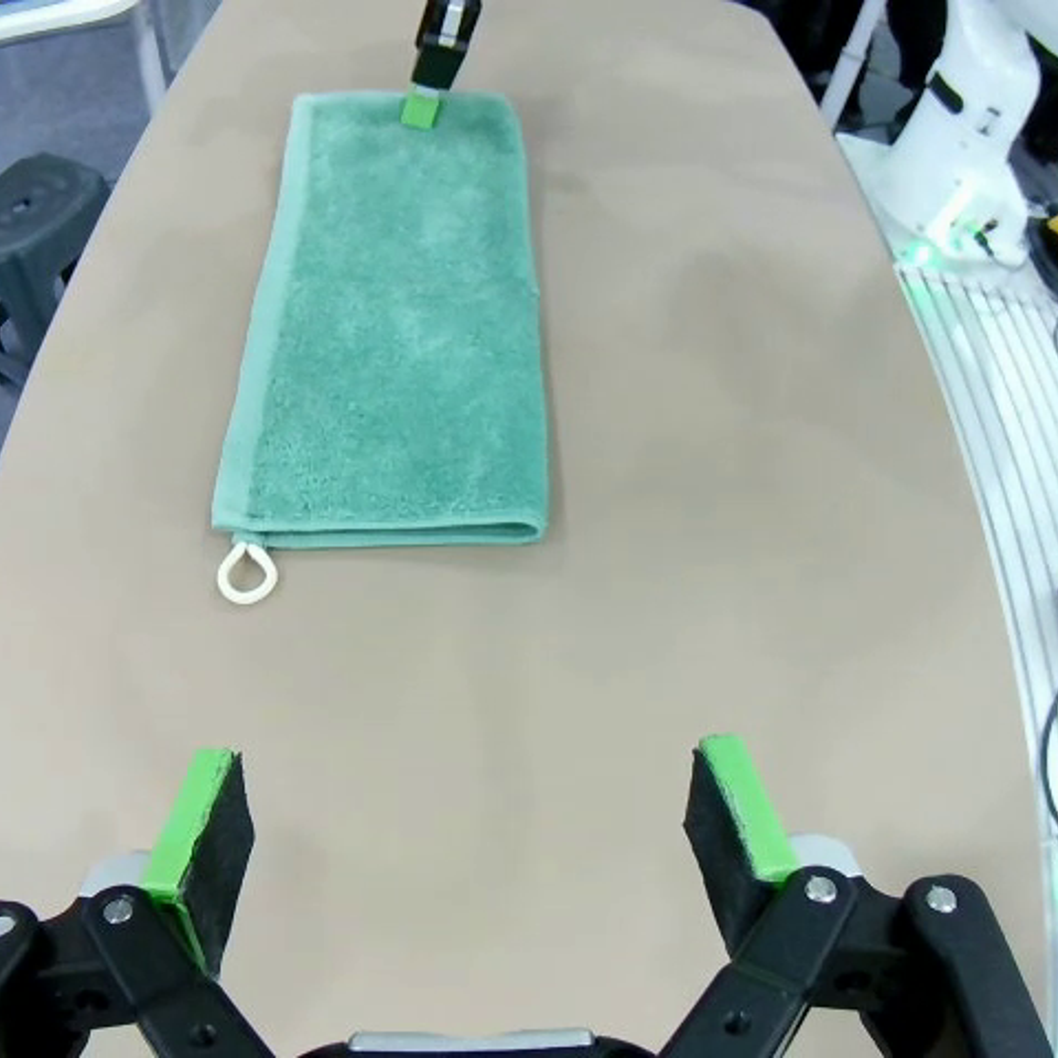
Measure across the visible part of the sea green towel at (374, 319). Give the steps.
True span: about 17.3 cm
Edges: (249, 322), (536, 316)
Span in the image = sqrt((536 - 249)^2 + (322 - 316)^2) = 287 px
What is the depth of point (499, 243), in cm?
49.1
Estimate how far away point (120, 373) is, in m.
0.442
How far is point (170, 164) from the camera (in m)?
0.538
